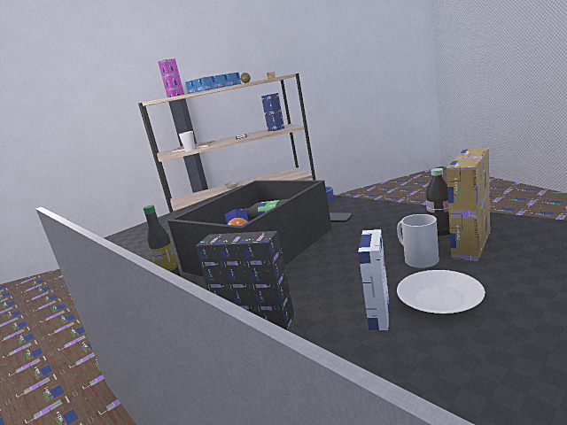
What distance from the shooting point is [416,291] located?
850 millimetres

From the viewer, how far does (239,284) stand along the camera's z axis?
802mm

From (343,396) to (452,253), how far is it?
26.58 inches

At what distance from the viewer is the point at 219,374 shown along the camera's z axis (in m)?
0.64

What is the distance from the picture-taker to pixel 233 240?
790 millimetres

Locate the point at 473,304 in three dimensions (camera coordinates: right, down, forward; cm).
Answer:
(36.7, 17.7, 75.0)

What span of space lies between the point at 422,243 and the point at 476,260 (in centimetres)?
13.7

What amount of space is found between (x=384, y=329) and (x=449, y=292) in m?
0.18

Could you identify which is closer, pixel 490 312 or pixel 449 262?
pixel 490 312

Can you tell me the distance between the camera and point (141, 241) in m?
1.54

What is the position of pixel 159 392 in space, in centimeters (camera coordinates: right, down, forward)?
(-32.8, 47.5, 102.4)

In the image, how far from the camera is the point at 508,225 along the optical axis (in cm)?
108.6

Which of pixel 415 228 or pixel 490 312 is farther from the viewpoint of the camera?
pixel 415 228

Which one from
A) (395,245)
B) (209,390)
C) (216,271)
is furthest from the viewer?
(395,245)

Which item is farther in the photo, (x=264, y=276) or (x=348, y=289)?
(x=348, y=289)

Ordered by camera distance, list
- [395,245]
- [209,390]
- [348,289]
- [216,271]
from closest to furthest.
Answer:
[209,390], [216,271], [348,289], [395,245]

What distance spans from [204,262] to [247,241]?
0.11 meters

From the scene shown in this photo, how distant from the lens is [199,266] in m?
1.12

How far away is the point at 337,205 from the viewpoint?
1.51 meters

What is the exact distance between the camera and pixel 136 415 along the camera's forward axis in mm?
1438

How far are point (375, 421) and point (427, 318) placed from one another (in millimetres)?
442

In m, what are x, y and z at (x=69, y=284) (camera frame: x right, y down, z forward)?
(-0.852, 0.288, 1.548)

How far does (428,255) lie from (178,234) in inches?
26.92
